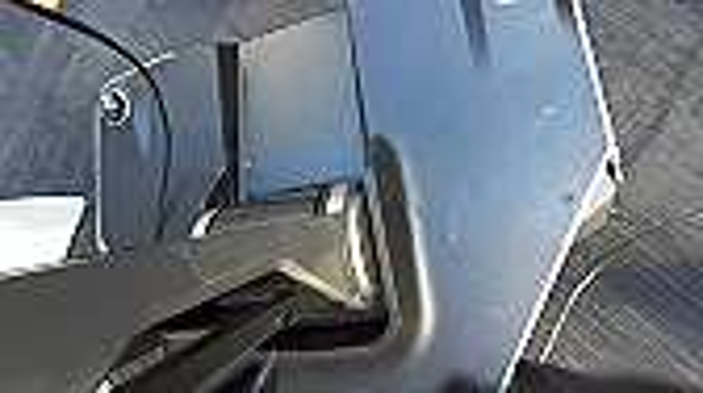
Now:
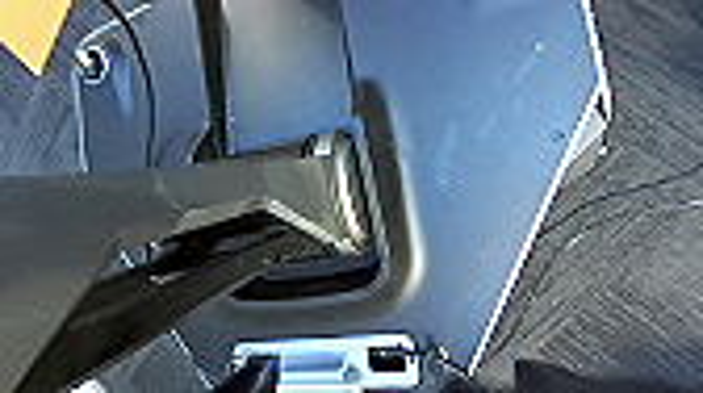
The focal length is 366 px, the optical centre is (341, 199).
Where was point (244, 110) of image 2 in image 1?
[258, 157]
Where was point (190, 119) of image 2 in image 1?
[205, 163]
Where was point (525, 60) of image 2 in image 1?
[534, 123]
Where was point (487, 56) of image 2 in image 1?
[498, 117]
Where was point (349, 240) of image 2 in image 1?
[357, 294]
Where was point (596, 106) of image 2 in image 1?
[606, 169]
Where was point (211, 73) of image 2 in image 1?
[228, 120]
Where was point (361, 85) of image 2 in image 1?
[374, 142]
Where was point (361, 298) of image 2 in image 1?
[370, 353]
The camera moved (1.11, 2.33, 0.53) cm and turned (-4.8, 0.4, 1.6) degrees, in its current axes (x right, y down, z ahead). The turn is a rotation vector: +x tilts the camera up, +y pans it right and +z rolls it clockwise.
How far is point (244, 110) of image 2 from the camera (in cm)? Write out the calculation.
In image 1: (258, 157)
Lens distortion: small
Corrected for the turn = (258, 157) rotated by (4.8, -0.4, -1.6) degrees = (253, 128)
Disparity in y = 128 - 110 = 18 px
Pixels from centre = 128 - 199 = -71 px
Depth = (focal length · move down - pixels from centre · move ahead) / disparity = (366 · 2.33 - (-71) · 0.53) / 18 = (852.78 - (-37.63)) / 18 = 890.41 / 18 = 49.5 cm
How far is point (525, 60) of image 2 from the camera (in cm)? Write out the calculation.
In image 1: (534, 123)
Lens distortion: small
Corrected for the turn = (534, 123) rotated by (4.8, -0.4, -1.6) degrees = (532, 85)
Disparity in y = 85 - 60 = 25 px
Pixels from centre = 85 - 199 = -114 px
Depth = (focal length · move down - pixels from centre · move ahead) / disparity = (366 · 2.33 - (-114) · 0.53) / 25 = (852.78 - (-60.42)) / 25 = 913.2 / 25 = 36.5 cm
